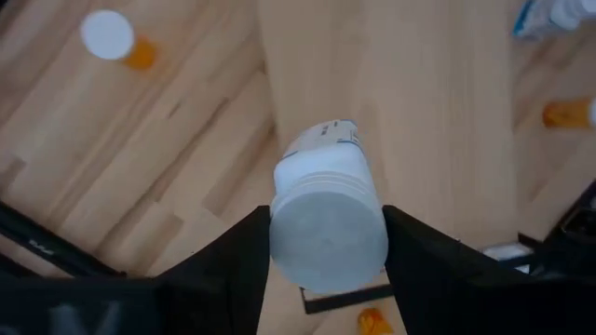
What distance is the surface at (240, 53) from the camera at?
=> About 14.1 in.
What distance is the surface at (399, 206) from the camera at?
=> About 9.8 in.
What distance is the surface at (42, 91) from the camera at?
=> About 13.3 in.
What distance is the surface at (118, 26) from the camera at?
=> About 11.0 in.
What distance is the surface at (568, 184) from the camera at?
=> About 17.1 in.
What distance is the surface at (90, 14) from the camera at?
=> About 13.1 in.
